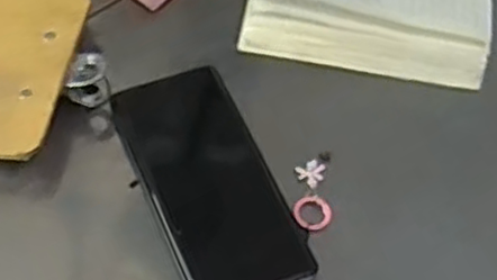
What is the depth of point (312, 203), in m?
0.481
